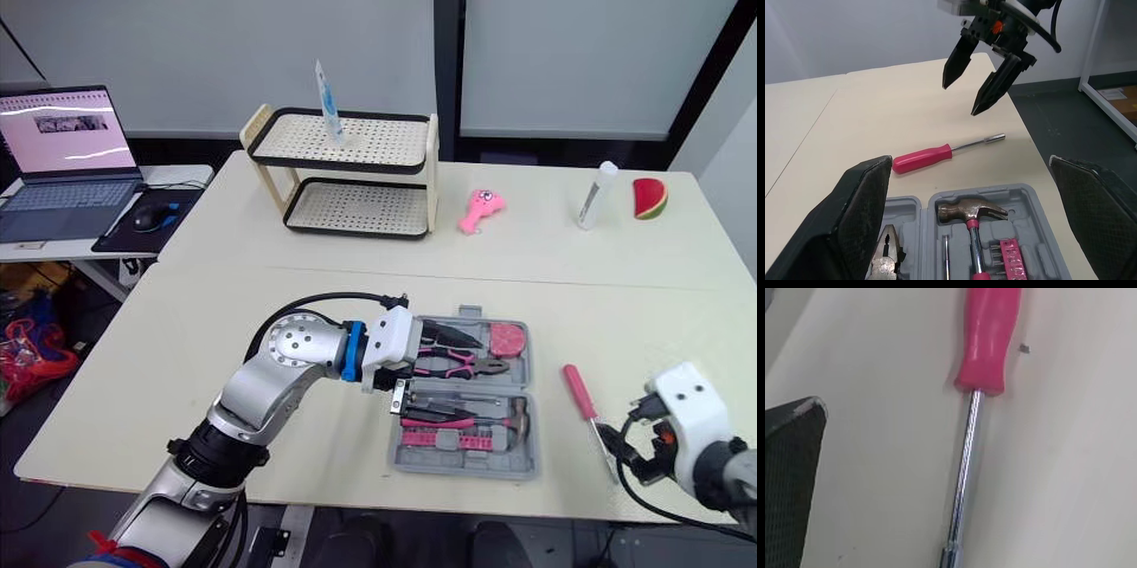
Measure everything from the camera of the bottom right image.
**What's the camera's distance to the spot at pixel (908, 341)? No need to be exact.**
Approximately 8 in.

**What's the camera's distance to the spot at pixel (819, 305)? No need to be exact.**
Approximately 8 in.

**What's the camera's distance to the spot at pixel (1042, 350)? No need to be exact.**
Approximately 8 in.

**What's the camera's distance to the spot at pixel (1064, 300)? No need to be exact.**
Approximately 8 in.

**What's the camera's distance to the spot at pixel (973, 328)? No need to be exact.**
Approximately 7 in.

